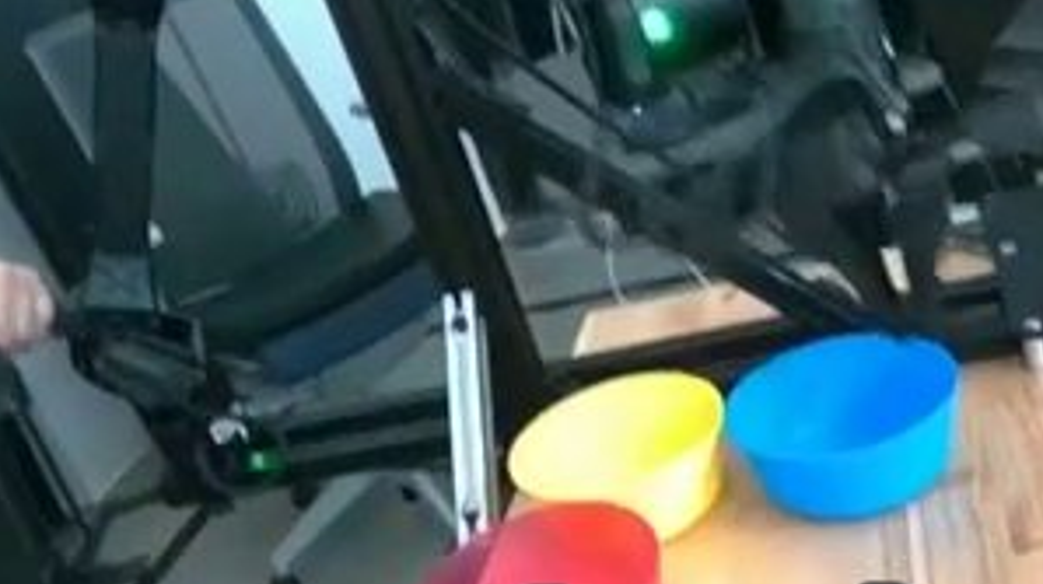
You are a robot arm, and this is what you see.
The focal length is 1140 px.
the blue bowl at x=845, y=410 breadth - 5 in
